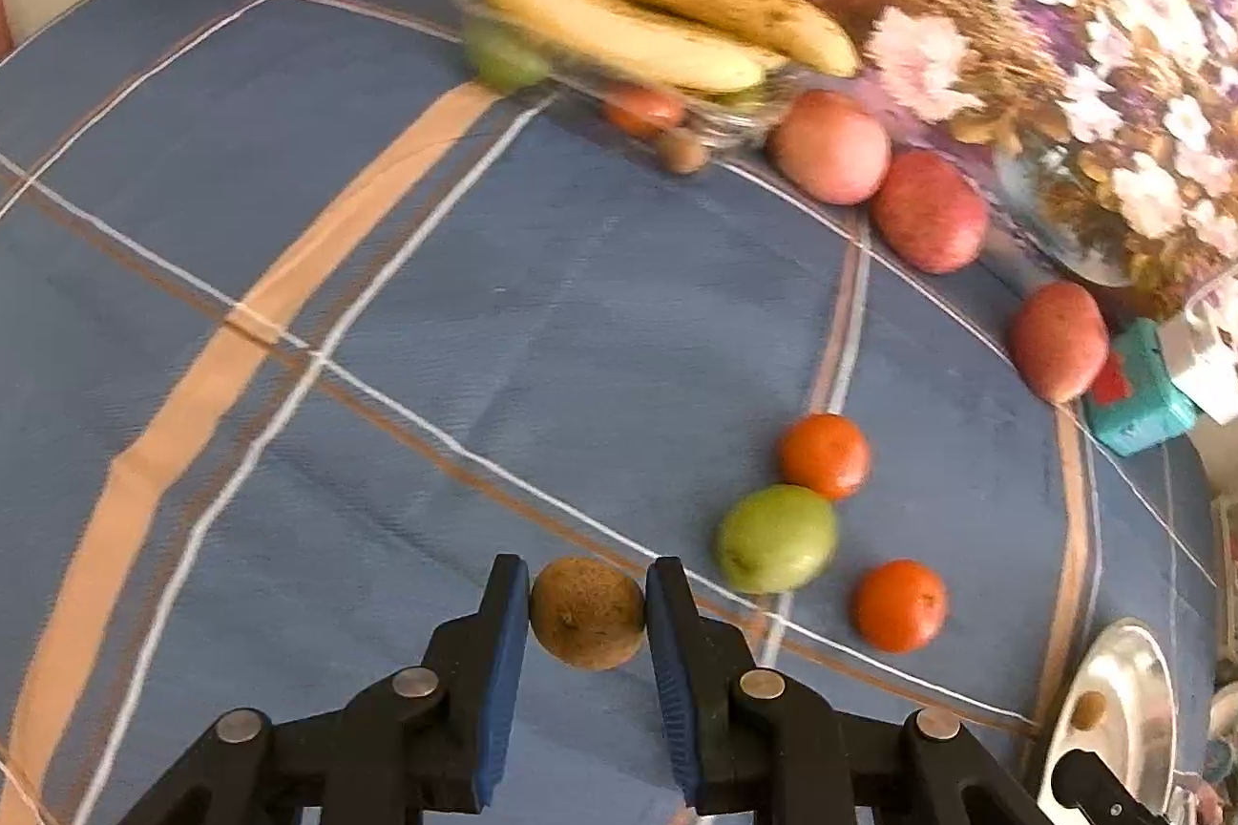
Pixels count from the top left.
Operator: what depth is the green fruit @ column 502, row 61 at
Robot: Estimated at 26.5 cm.
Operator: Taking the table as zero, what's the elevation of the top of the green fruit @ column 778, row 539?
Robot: It reaches 3.0 cm.
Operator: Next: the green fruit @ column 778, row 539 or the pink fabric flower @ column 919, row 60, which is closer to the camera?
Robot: Pretty sure it's the green fruit.
